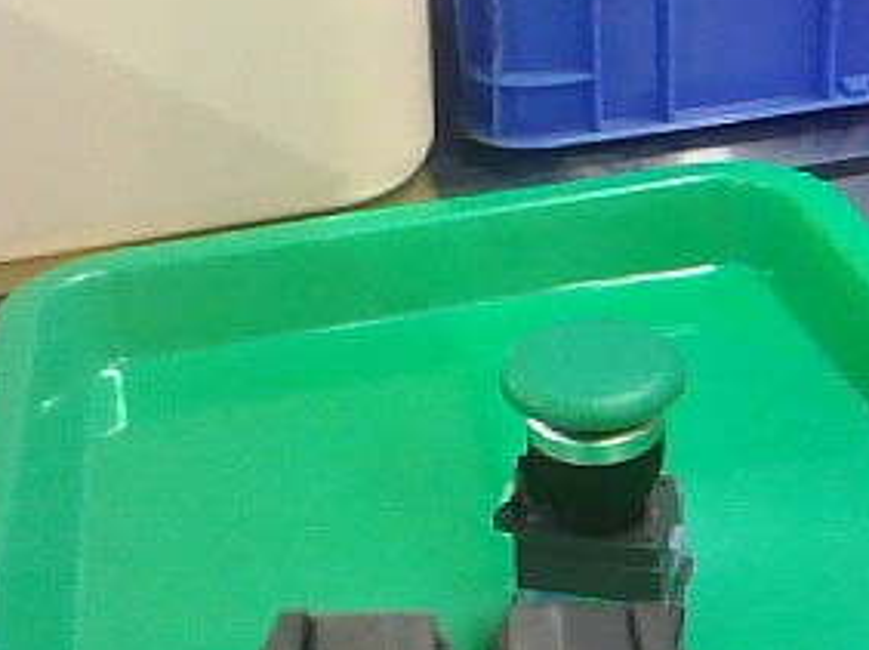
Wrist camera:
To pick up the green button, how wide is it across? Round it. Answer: From the image, the width of the green button is estimated at 4 centimetres.
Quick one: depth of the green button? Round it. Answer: The z-distance from the camera to the green button is 30 centimetres.
